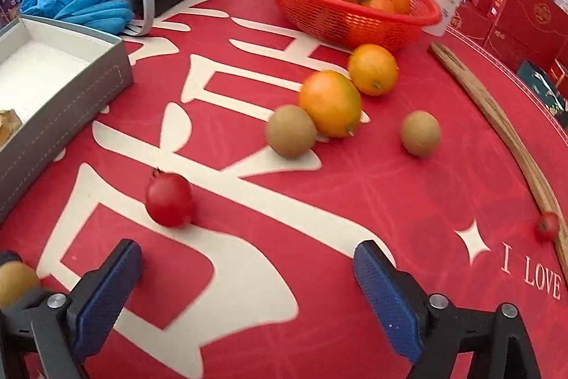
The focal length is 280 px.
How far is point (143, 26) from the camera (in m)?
0.201
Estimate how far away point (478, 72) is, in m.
0.210
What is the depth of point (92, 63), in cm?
13.7
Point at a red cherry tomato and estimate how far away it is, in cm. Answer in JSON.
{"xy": [169, 202], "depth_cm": 10.9}
